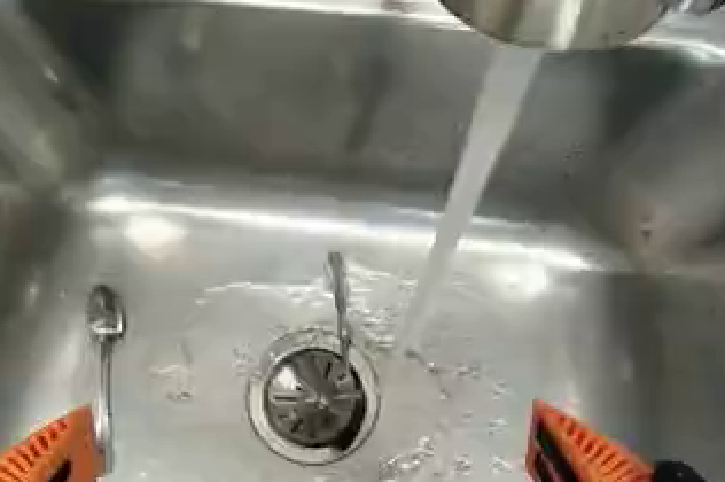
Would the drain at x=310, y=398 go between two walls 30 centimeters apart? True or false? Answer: True.
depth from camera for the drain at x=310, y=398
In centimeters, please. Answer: 46.6 centimeters.
